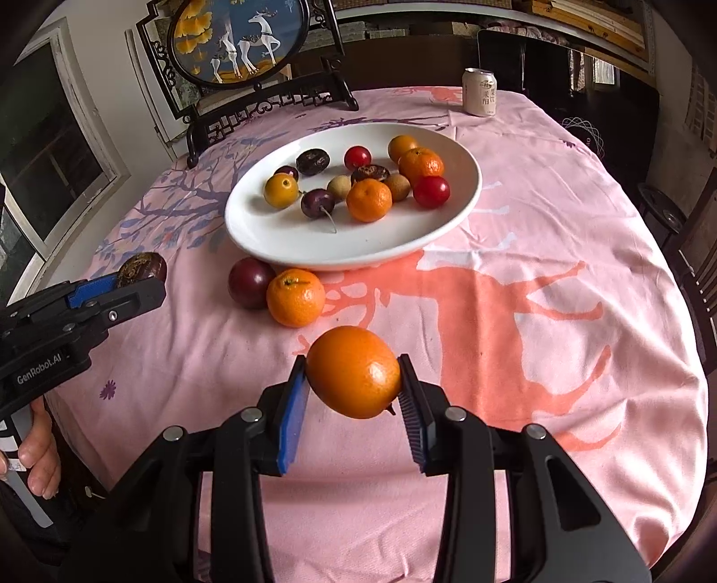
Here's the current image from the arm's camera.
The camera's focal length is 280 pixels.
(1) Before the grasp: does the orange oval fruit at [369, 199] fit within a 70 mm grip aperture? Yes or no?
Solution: yes
